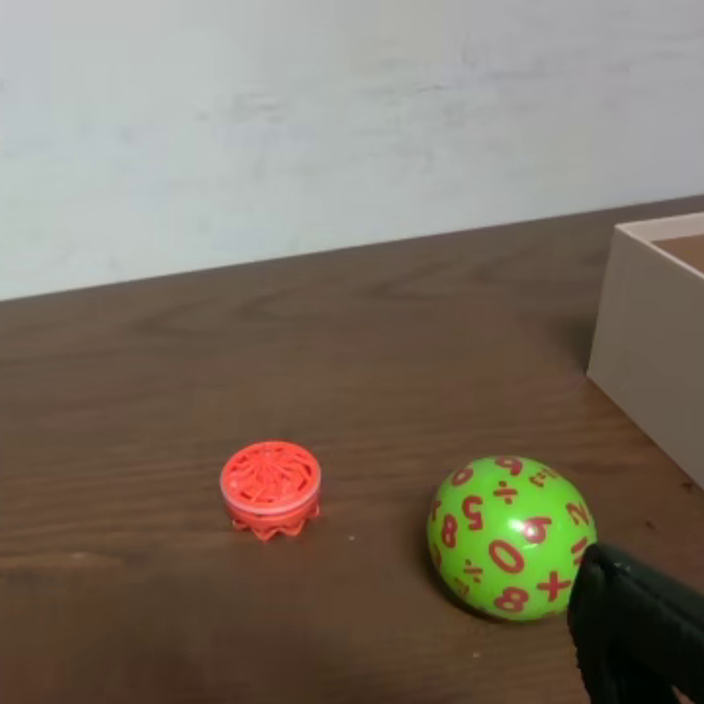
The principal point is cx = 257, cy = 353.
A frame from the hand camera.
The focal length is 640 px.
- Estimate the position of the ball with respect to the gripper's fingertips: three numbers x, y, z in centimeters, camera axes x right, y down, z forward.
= [9.5, 3.2, 13.9]
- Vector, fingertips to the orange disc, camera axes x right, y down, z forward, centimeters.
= [0.6, 2.9, 22.6]
